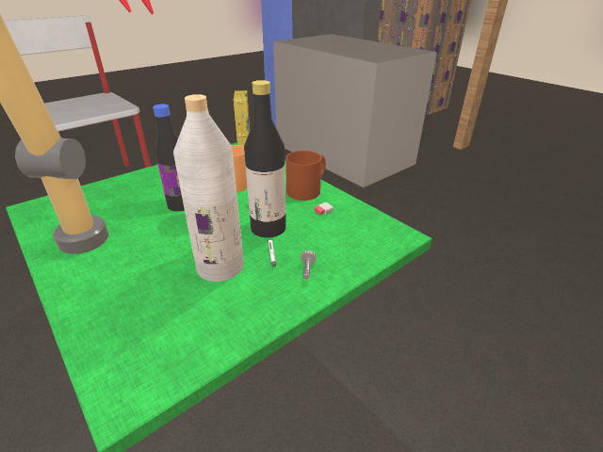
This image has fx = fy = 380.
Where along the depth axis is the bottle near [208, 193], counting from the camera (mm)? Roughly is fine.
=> 582 mm.
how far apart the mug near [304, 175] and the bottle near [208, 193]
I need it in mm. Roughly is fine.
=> 340 mm.
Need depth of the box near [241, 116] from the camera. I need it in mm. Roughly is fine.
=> 1064 mm.
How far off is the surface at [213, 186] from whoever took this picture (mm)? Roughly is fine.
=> 578 mm.
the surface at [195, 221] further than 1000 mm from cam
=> Nope.
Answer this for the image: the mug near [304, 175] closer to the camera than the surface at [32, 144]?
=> Nope.
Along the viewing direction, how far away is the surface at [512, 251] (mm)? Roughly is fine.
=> 1737 mm.
